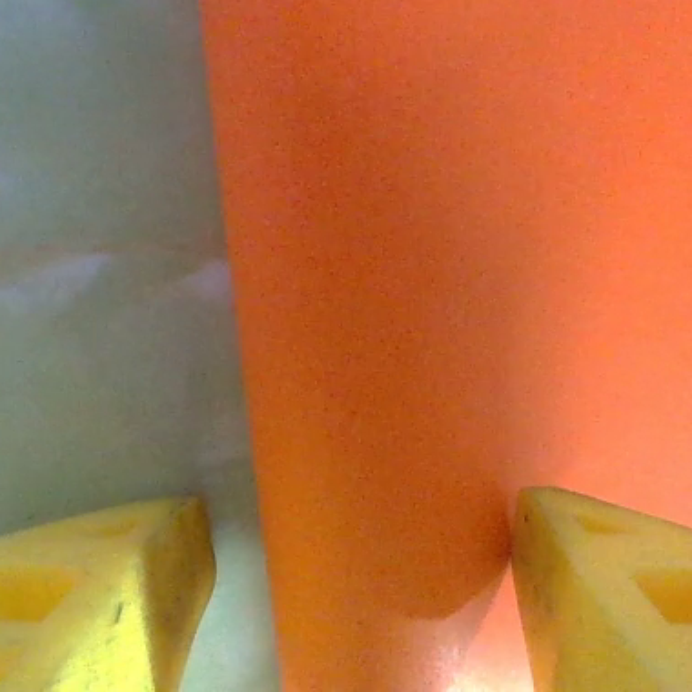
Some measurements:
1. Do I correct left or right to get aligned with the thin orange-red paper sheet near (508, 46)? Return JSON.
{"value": "right"}
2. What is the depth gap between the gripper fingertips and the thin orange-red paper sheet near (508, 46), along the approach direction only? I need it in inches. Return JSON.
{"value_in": 0.9}
